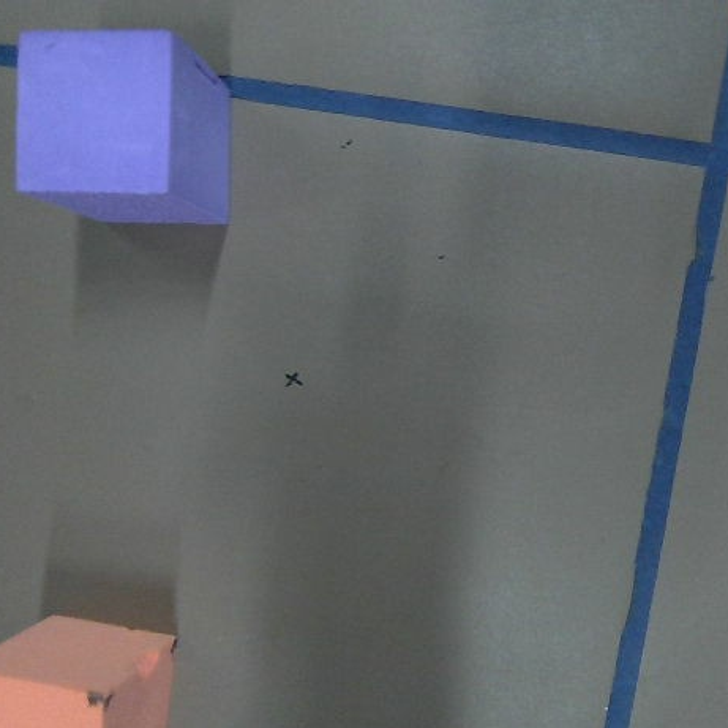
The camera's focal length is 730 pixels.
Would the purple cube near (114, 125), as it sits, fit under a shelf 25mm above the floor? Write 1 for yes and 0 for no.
0
